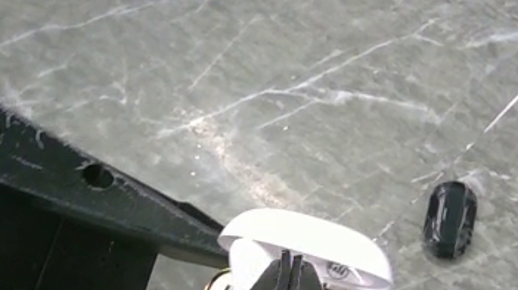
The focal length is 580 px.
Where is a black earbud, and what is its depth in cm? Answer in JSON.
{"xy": [447, 220], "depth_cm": 47.1}
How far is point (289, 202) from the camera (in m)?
0.497
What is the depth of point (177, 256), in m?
0.200
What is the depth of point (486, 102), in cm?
52.8
